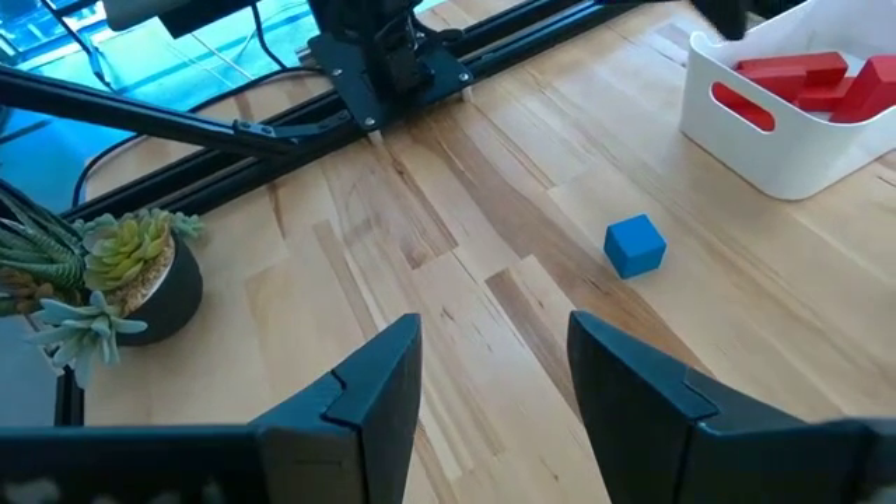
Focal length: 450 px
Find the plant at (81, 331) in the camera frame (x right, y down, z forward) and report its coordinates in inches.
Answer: -9.4, 2.0, 11.4
